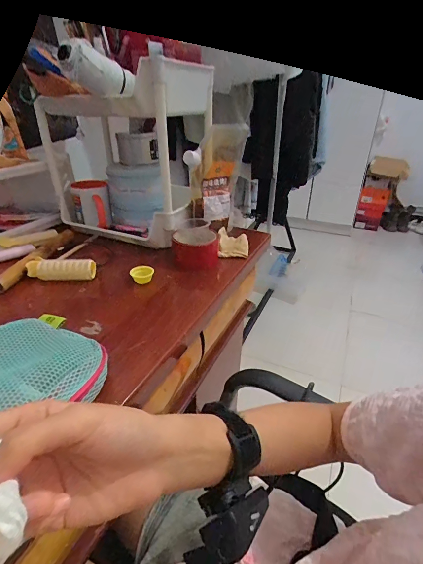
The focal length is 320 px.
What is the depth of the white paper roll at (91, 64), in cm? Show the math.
Edges: (60, 44), (131, 96)
Real span ≈ 13.3 cm
Span in the image = sqrt((131 - 60)^2 + (96 - 44)^2) = 88 px
Depth = focal length * real span / span in the image = 320 * 13.3 / 88 = 48.4 cm
